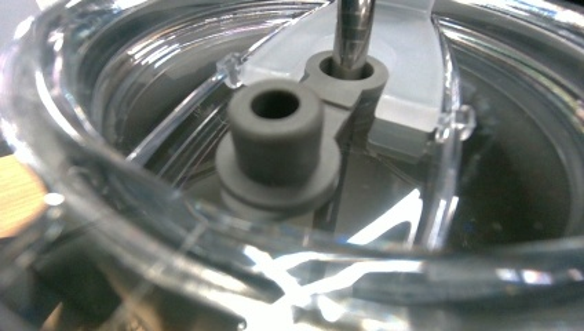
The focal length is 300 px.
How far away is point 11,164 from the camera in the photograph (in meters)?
0.37

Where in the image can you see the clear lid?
(139, 181)

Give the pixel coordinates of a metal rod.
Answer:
[354,31]

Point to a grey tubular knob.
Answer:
(276, 142)
